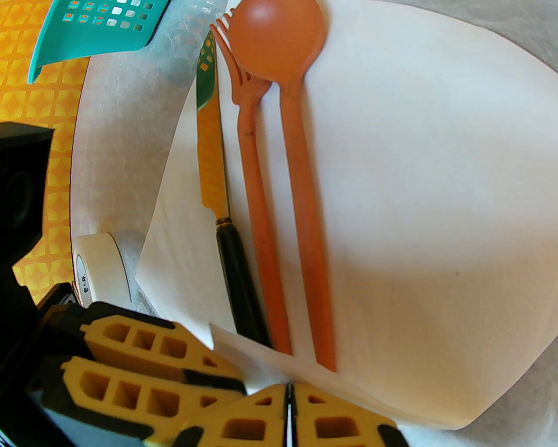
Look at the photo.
more remote of pixel (444,283) and the orange fork at (257,204)	orange fork at (257,204)
measured depth of the dark-handled knife at (237,270) (mm)	122
distance camera to pixel (224,314) (mm)	141
d(the orange fork at (257,204), the dark-handled knife at (237,270)) (mm)	29
depth at the round-bowled spoon at (300,174) (mm)	98
pixel (434,267) camera range (mm)	76
the round-bowled spoon at (300,174) to pixel (128,386) dist (mm)	90
depth reading for pixel (128,386) (mm)	72
